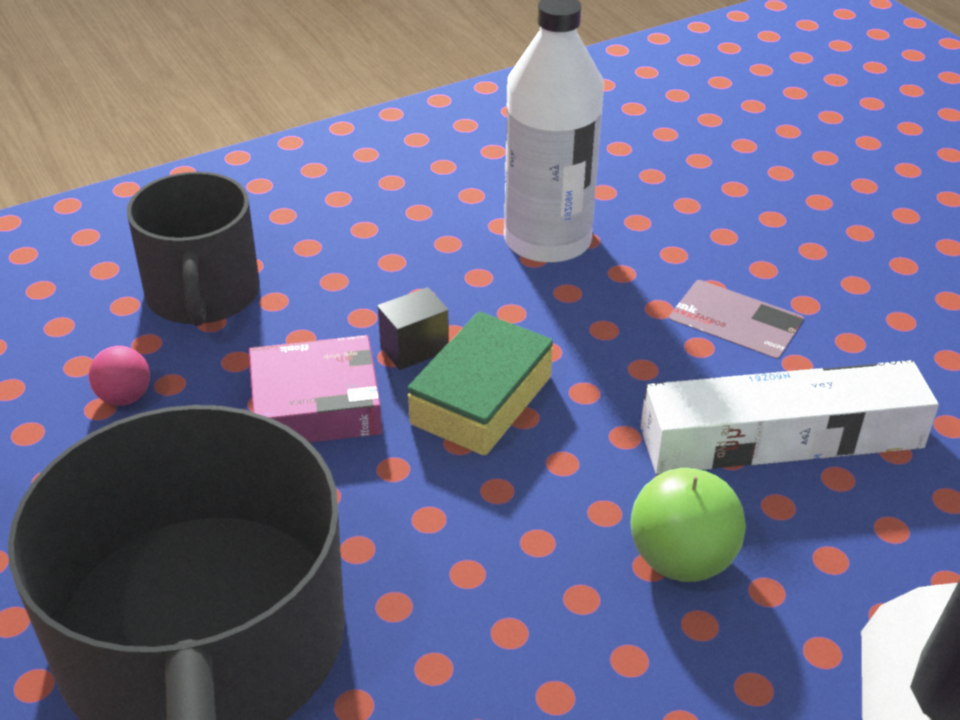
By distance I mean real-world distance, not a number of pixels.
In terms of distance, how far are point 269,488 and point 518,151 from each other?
329 mm

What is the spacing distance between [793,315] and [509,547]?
1.010 feet

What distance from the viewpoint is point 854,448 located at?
2.753 feet

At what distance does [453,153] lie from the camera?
1112 mm

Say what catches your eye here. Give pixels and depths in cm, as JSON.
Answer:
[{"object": "sponge", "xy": [480, 382], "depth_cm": 84.3}, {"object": "box", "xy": [787, 416], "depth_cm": 81.2}]

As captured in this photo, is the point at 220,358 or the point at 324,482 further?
the point at 220,358

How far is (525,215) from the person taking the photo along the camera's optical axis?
976 millimetres

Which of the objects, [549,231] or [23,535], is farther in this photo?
[549,231]

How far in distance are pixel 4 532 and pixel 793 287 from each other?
1.916 ft

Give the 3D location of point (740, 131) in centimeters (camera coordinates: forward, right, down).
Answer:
(114.2, 23.1, -20.3)

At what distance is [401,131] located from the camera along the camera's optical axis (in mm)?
1138

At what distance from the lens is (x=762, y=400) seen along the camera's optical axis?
82.3 cm

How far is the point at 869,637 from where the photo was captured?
57.2 centimetres

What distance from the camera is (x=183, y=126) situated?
290.7 centimetres

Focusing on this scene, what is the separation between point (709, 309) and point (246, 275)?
0.342 m

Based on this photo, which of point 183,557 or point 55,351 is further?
point 55,351

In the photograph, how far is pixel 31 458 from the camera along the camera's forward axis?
2.745 feet

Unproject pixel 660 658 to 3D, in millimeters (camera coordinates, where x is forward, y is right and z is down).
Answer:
(724, 102, 168)
